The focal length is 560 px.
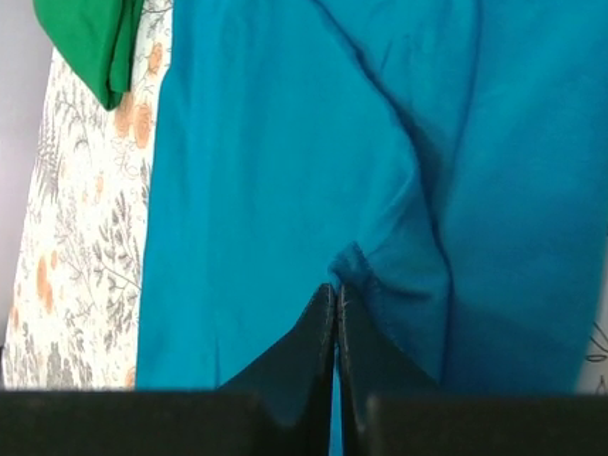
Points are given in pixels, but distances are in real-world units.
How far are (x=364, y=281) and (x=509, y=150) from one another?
5.1 centimetres

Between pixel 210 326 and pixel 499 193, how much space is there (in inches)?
5.56

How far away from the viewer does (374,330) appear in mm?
107

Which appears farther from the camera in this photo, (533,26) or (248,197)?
(248,197)

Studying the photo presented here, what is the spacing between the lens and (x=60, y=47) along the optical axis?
404 millimetres

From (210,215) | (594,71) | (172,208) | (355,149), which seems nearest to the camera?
(594,71)

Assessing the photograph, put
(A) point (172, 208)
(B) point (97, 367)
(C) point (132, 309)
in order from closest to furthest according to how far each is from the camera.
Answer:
(A) point (172, 208), (C) point (132, 309), (B) point (97, 367)

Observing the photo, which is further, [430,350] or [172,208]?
[172,208]

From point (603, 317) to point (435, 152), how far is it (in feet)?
0.179

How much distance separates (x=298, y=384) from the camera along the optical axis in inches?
3.23

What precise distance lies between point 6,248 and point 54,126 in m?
0.227

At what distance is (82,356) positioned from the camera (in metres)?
0.423

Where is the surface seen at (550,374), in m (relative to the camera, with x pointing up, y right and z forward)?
(-0.031, 0.053, 0.116)

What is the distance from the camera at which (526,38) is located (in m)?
0.117

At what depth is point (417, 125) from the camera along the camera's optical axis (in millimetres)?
141

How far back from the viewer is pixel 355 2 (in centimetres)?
17.0

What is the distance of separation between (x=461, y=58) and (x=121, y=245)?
280 mm

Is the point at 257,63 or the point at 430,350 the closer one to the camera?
the point at 430,350

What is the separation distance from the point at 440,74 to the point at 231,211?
0.353 ft

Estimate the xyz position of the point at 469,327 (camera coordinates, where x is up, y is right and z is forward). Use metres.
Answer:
(-0.024, 0.039, 0.130)

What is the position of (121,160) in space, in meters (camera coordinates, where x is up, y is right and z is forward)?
(0.043, -0.117, 0.366)

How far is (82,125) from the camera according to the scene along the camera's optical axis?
1.476ft

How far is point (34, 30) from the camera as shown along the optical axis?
0.570 metres
